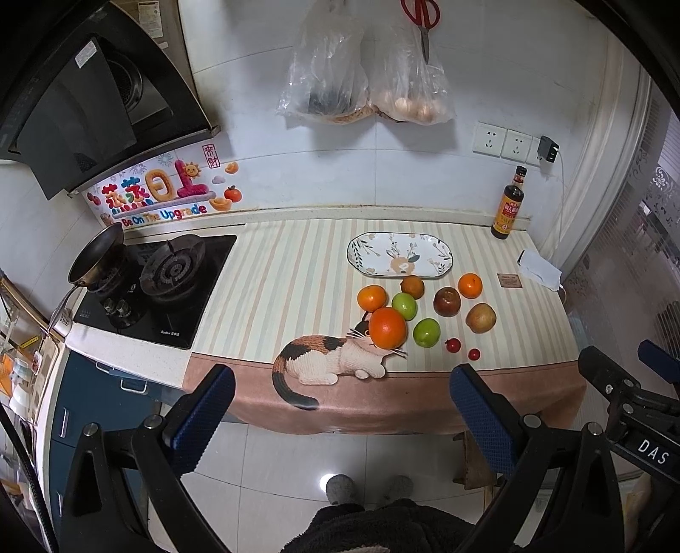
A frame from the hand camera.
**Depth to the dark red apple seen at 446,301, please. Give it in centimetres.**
53.8 cm

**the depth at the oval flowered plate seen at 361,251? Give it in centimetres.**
69.8 cm

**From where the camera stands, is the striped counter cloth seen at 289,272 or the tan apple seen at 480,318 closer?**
the tan apple

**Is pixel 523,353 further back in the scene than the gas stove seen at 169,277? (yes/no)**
no

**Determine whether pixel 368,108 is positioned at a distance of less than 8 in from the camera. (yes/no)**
no

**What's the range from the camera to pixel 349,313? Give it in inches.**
23.3 in

